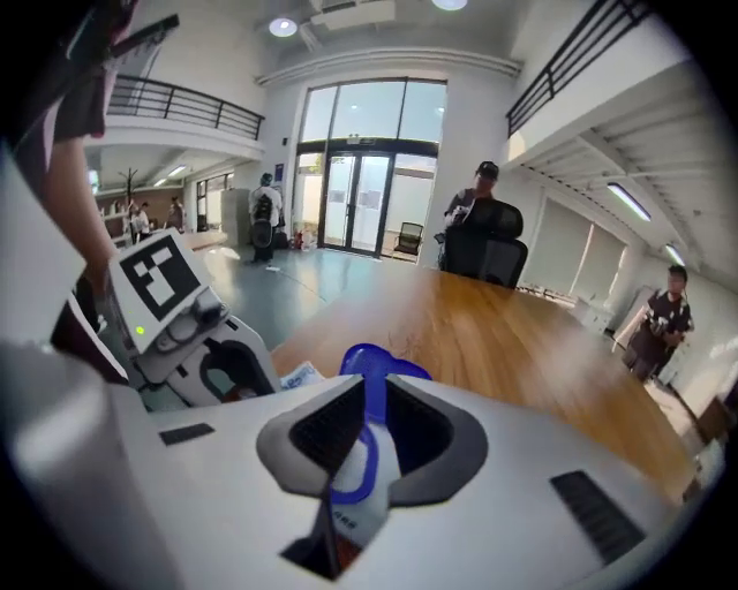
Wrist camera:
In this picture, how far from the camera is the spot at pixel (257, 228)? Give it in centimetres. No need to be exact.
The depth is 260 centimetres.
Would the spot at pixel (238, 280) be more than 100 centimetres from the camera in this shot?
yes
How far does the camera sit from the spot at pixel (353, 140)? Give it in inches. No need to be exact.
The camera is 125 inches from the spot at pixel (353, 140).
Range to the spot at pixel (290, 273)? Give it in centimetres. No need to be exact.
That's 259 centimetres.
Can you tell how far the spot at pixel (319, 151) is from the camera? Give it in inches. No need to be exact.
Maybe 135 inches.
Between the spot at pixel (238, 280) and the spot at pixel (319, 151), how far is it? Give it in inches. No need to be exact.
I'd say 139 inches.
